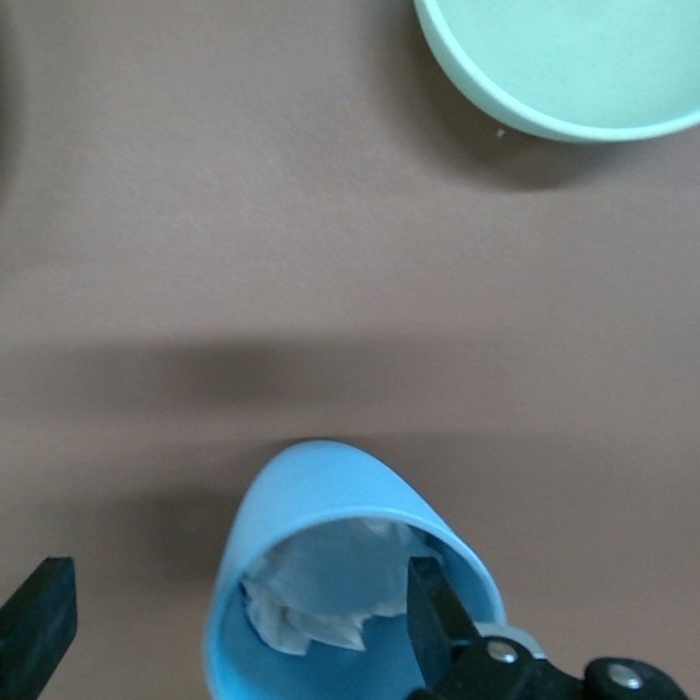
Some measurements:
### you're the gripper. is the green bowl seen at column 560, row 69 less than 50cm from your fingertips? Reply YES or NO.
YES

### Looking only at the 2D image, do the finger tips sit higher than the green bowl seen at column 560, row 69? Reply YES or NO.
NO

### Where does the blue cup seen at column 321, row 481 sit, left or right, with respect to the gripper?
right

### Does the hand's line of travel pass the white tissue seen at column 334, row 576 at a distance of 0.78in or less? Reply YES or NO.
NO

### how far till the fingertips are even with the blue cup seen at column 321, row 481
1.4cm

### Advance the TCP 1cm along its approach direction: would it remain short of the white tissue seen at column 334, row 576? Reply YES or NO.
YES

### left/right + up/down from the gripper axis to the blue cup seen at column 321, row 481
right: 2.4cm / up: 2.2cm

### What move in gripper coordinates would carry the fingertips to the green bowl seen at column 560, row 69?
right: 11.8cm / up: 16.7cm / forward: 6.6cm

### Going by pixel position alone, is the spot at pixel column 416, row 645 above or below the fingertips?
below

